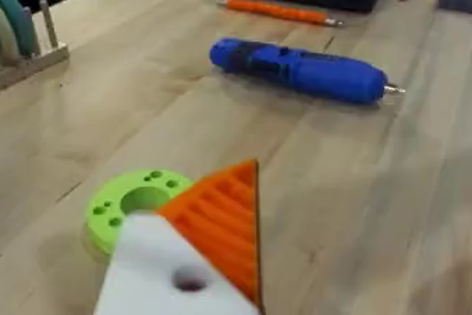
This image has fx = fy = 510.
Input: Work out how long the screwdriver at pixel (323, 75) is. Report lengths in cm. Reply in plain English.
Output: I'd say 22.7cm.
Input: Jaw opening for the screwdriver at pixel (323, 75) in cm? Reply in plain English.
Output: Around 4.4cm, I'd say.
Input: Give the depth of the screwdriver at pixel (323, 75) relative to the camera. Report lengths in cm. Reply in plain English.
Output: Somewhere near 54.4cm.
